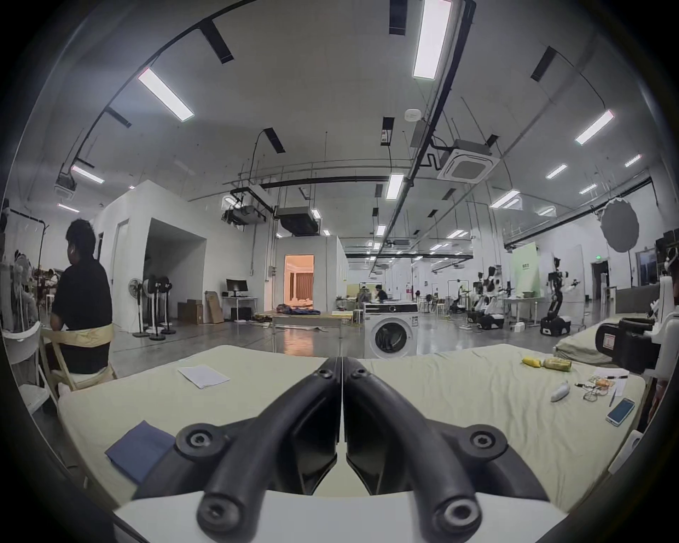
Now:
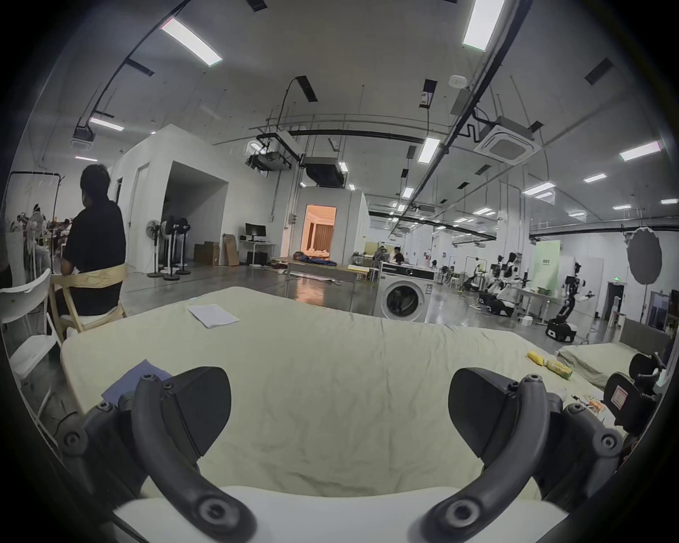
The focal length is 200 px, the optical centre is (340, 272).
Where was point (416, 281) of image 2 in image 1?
[401, 316]
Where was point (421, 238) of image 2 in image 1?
[401, 271]
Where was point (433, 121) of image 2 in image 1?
[395, 157]
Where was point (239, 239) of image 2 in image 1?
[221, 296]
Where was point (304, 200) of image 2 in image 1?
[282, 252]
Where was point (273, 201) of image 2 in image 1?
[251, 255]
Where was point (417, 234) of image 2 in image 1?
[396, 269]
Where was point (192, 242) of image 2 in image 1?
[175, 301]
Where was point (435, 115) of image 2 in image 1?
[396, 151]
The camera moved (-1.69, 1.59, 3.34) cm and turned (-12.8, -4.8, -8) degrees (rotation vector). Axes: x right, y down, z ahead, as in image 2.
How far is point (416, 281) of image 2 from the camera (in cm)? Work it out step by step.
In image 1: (401, 316)
Lens distortion: small
Corrected for the turn = (401, 316) rotated by (12.8, 4.8, 8) degrees = (414, 280)
Disparity in x = 414 - 416 = -2 px, too small to triangulate
Depth ≈ 201.0 cm
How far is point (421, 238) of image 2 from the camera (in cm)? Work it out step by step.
In image 1: (401, 271)
Lens distortion: small
Corrected for the turn = (401, 271) rotated by (12.8, 4.8, 8) degrees = (424, 235)
Disparity in x = 424 - 421 = 3 px, too small to triangulate
Depth ≈ 769.0 cm
